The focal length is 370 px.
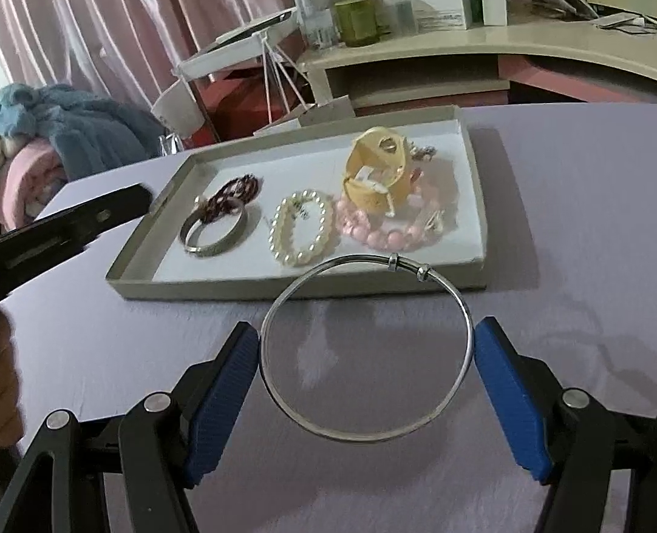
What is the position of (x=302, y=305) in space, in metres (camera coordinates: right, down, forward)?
(-0.017, 0.025, 0.239)

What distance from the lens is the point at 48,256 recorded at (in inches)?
4.69

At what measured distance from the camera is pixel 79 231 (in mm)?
129

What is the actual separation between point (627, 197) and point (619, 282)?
8.4cm

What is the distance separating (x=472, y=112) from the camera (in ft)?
1.117

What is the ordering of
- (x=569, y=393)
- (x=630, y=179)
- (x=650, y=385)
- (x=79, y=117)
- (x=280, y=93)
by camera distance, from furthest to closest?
(x=79, y=117)
(x=280, y=93)
(x=630, y=179)
(x=650, y=385)
(x=569, y=393)

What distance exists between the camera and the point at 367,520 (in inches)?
5.61

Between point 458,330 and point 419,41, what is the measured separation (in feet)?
1.982

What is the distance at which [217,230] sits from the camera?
1.070ft

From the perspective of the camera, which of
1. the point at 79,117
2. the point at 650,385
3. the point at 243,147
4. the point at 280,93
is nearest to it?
the point at 650,385

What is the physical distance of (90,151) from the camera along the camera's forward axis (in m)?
0.908

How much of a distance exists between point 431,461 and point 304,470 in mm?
62

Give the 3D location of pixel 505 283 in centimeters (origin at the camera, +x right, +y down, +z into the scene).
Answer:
(10.3, 1.2, 20.2)

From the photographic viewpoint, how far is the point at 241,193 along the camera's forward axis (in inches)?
13.87

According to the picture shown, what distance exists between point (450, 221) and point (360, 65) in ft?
1.948

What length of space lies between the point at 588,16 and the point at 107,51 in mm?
1432

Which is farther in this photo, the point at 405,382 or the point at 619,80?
the point at 619,80

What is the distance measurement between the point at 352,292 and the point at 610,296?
6.09 inches

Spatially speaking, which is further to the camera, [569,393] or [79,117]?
[79,117]

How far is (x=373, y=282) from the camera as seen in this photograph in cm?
21.3

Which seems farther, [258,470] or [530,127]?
[530,127]

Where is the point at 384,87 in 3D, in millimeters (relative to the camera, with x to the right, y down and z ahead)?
(106, -352, 671)

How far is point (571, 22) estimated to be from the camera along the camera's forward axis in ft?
1.707
